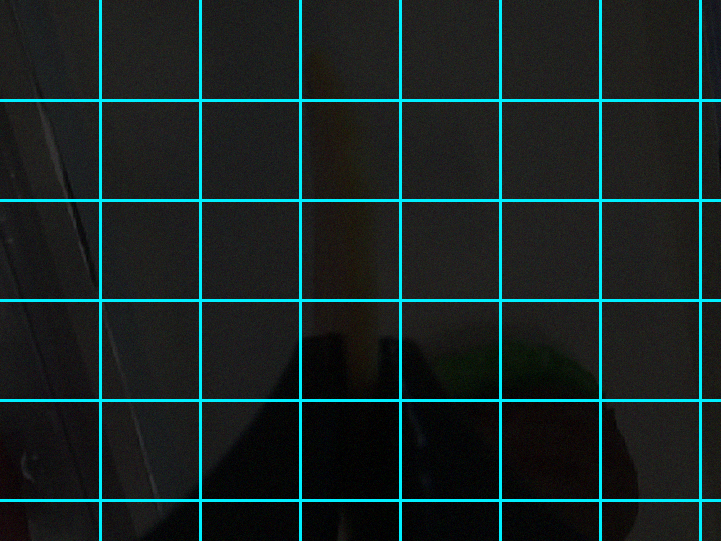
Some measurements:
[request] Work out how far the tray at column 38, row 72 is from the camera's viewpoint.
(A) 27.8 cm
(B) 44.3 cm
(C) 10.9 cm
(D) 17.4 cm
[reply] (A) 27.8 cm
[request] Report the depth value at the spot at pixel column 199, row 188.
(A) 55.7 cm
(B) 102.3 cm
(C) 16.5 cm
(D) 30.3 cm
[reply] (D) 30.3 cm
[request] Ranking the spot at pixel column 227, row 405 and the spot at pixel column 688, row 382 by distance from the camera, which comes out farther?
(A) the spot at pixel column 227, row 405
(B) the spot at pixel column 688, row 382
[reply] (B) the spot at pixel column 688, row 382
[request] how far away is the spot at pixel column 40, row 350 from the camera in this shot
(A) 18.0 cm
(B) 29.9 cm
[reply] (B) 29.9 cm
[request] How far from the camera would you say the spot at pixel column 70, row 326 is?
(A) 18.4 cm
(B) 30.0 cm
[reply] (B) 30.0 cm
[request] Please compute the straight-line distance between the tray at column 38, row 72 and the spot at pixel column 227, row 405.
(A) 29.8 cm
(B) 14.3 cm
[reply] (B) 14.3 cm
